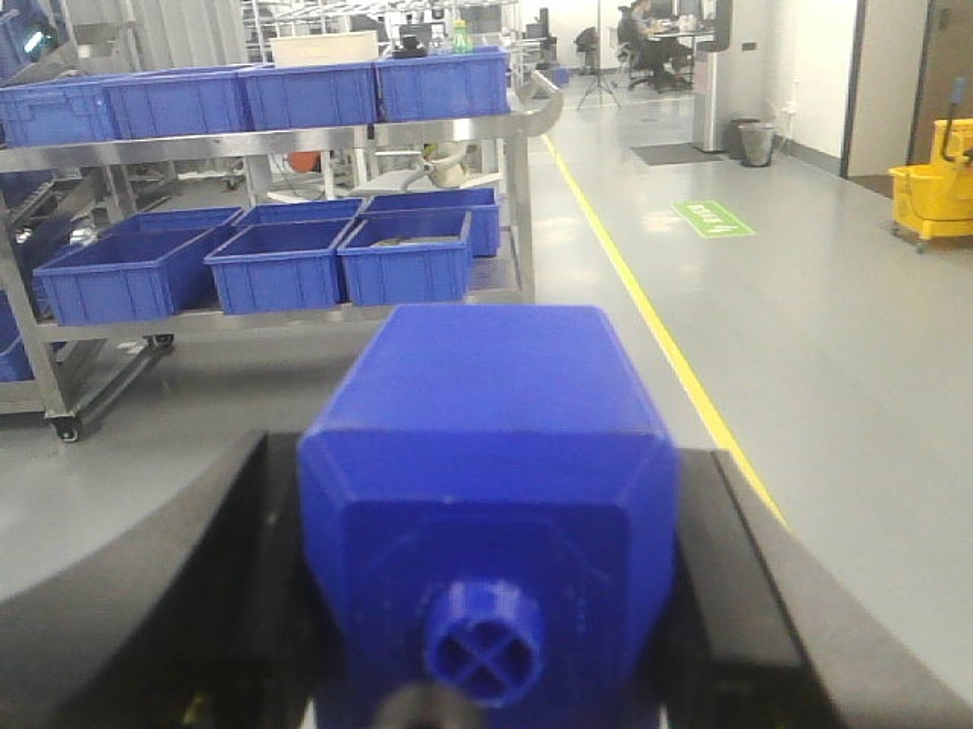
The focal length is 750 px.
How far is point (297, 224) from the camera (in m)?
2.45
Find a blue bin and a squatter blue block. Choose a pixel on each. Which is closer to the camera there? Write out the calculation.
Blue bin: pixel (271, 266), depth ≈ 201.9 cm
Squatter blue block: pixel (491, 462), depth ≈ 7.8 cm
Depths: 7.8 < 201.9
Closer to the camera: squatter blue block
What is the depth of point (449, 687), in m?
0.08
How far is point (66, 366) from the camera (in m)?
2.31
